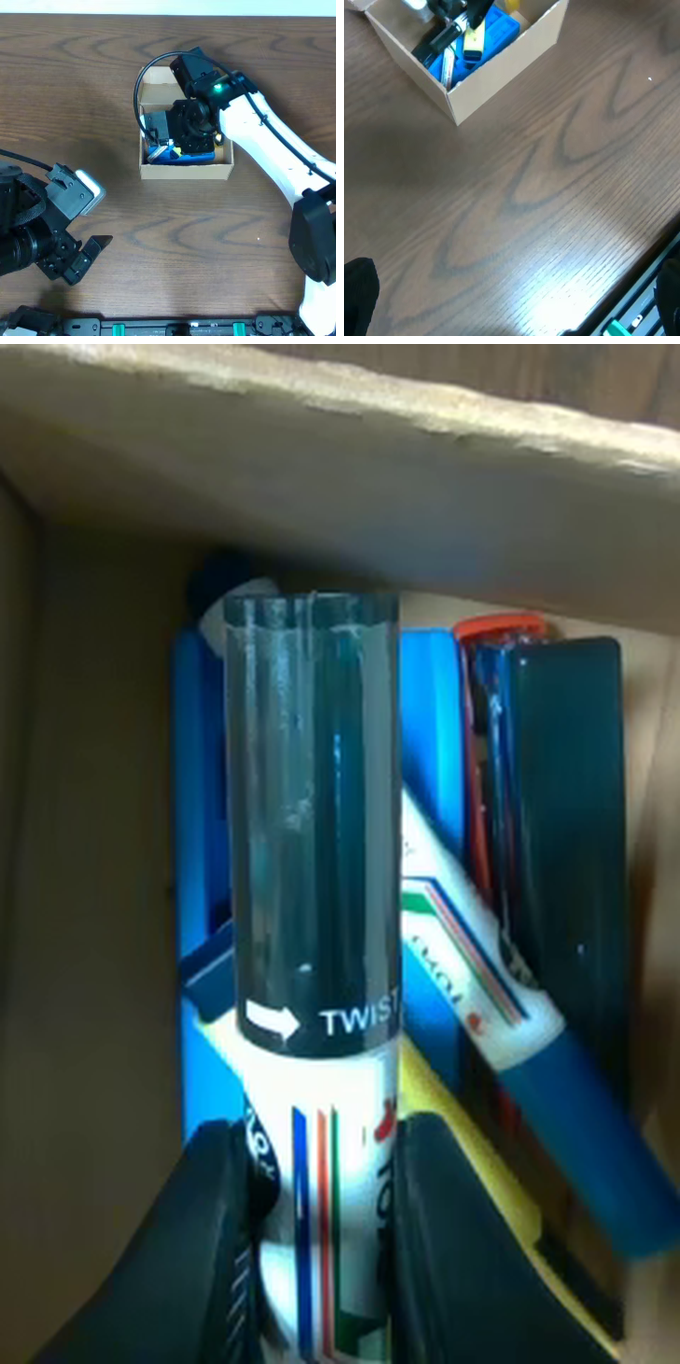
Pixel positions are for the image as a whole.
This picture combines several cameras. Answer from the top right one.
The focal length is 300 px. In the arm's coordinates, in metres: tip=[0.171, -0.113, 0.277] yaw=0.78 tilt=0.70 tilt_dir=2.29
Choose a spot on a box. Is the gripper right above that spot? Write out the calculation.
Box: at (504, 69)
Spot straight below the gripper: (500, 251)
Gap right in the picture ≈ -0.001 m
Gap up in the picture ≈ 0.215 m
Picture right, in the arm's axes = (cos(yaw), sin(yaw)) = (cos(0.78), sin(0.78)) = (0.711, 0.703)
Picture up, in the arm's axes = (-sin(yaw), cos(yaw)) = (-0.703, 0.711)
Move = gap right × picture right + gap up × picture up = -0.001 × (0.711, 0.703) + 0.215 × (-0.703, 0.711) = (-0.152, 0.152) m
Goal = tip + move = (0.171, -0.113) + (-0.152, 0.152) = (0.019, 0.039) m
Distance to move = √((-0.152)² + 0.152²) = 0.215 m
Lined up (within 0.02 m)? 0.215 ≥ 0.02, so no
